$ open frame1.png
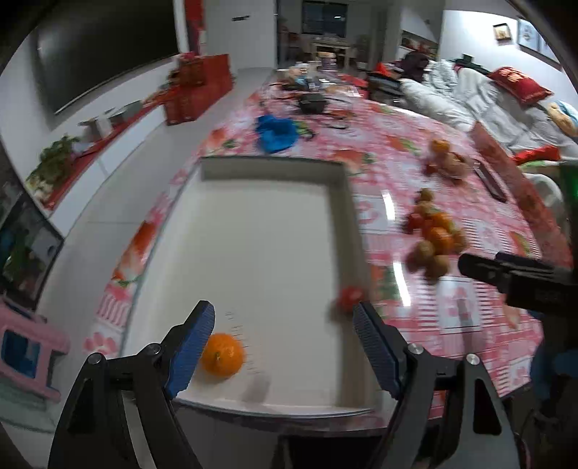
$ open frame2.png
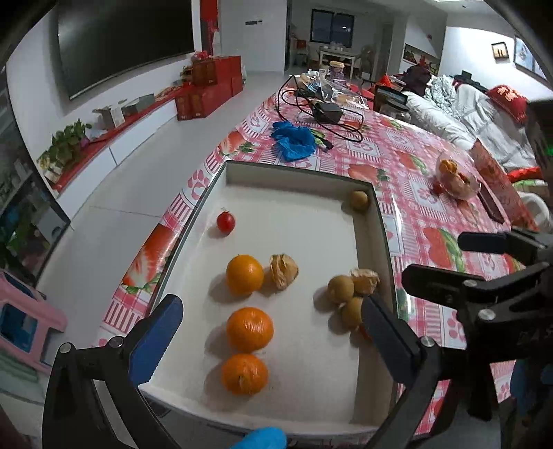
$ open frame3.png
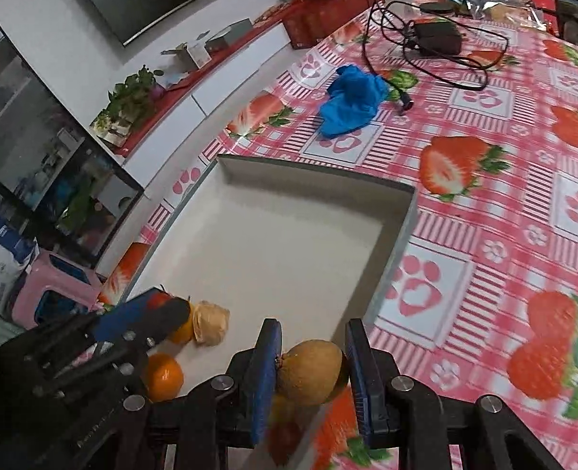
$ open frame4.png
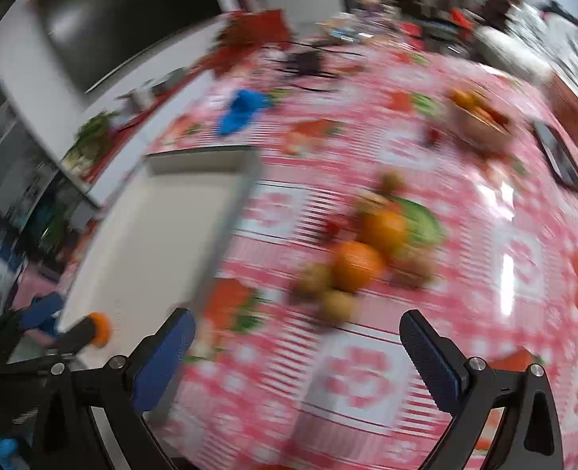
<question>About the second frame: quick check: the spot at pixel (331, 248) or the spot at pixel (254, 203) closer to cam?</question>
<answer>The spot at pixel (331, 248).</answer>
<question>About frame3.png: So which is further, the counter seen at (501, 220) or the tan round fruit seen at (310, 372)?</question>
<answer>The counter.</answer>
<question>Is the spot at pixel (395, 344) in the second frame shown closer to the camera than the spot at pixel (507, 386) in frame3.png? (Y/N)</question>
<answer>Y.</answer>
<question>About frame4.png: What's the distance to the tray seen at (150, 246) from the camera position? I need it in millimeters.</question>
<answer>259 millimetres.</answer>
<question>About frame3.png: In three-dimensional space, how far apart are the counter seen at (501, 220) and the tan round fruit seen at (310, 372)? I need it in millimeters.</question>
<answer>184 millimetres.</answer>
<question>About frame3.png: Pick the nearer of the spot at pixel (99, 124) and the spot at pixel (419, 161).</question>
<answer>The spot at pixel (419, 161).</answer>
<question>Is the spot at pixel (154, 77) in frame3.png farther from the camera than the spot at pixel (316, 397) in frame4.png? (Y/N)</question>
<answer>Y.</answer>
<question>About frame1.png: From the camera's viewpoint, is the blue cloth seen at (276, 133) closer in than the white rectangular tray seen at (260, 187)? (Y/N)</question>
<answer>N.</answer>
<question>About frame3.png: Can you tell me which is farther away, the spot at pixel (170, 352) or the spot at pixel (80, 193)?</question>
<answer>The spot at pixel (80, 193).</answer>
